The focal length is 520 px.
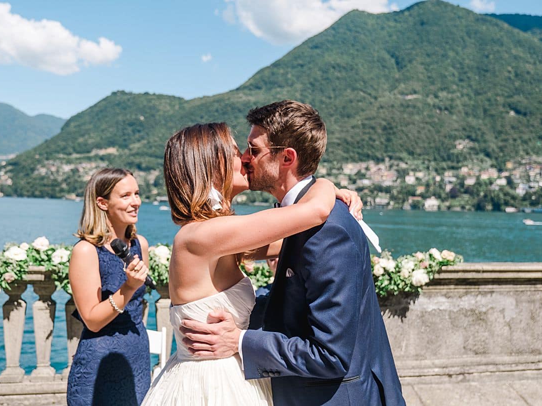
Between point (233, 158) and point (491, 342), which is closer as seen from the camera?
point (233, 158)

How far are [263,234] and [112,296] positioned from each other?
1177mm

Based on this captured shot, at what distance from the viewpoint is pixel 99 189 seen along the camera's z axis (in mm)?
3065

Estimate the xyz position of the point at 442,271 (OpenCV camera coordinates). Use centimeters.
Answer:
(137, 55, 416)

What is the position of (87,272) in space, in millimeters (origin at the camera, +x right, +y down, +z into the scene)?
(-964, 366, 2711)

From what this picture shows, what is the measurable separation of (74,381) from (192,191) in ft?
4.68

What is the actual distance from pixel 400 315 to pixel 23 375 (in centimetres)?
293

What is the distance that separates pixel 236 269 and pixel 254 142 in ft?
1.71

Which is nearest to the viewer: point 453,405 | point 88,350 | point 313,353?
point 313,353

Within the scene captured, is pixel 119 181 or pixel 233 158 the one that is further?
pixel 119 181

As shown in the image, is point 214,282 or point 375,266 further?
point 375,266

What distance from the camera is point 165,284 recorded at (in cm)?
409

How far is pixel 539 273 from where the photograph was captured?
425 cm

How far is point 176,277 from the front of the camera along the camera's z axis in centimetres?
202

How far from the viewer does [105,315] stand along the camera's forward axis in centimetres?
264

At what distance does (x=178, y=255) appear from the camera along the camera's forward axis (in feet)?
6.49

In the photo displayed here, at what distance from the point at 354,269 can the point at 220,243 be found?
49cm

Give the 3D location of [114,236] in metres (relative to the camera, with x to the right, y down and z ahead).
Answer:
(-0.92, 0.20, 3.05)

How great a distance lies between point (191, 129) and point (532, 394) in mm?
3665

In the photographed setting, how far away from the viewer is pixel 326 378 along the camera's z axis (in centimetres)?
187

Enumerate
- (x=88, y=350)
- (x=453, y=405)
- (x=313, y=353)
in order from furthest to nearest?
(x=453, y=405) > (x=88, y=350) > (x=313, y=353)

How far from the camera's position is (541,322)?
436cm

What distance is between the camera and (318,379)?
6.27ft
